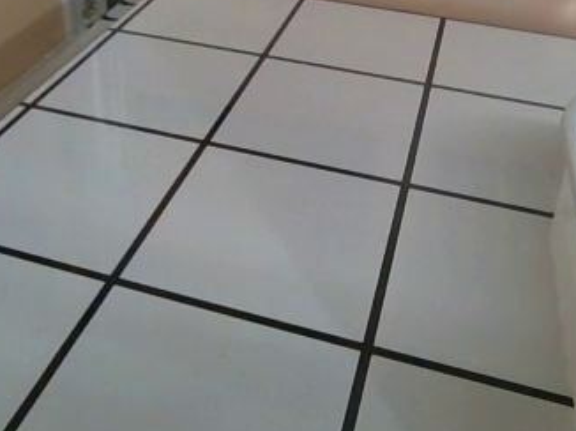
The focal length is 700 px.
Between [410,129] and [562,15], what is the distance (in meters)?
0.18

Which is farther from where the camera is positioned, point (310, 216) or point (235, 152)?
point (235, 152)

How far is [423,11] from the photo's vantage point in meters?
0.48

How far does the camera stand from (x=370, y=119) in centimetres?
37.0

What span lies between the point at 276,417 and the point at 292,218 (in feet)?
0.32

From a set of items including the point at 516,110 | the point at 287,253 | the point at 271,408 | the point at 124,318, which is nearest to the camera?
the point at 271,408

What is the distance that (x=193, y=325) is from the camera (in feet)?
0.84

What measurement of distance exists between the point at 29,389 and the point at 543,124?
0.28 metres

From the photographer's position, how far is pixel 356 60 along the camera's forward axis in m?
0.42

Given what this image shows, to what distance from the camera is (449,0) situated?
18.68 inches

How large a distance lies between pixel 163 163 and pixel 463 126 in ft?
0.52

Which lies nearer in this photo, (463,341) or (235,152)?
(463,341)

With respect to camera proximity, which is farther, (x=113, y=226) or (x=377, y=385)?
(x=113, y=226)

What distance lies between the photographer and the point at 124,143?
0.34m

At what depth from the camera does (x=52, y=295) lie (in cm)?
26.2

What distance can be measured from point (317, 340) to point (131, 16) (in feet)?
0.94

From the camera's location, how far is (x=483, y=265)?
290mm

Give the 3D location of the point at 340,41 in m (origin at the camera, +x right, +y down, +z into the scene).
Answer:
(0.033, -0.111, 0.440)

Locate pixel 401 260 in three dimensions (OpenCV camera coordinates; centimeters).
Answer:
(4.6, 1.8, 28.8)

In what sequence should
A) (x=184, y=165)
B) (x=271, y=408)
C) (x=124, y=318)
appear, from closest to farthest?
(x=271, y=408)
(x=124, y=318)
(x=184, y=165)

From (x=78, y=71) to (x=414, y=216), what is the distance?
0.21m

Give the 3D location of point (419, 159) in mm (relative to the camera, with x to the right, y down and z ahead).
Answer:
(64, -28, 344)

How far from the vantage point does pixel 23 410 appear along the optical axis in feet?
0.74
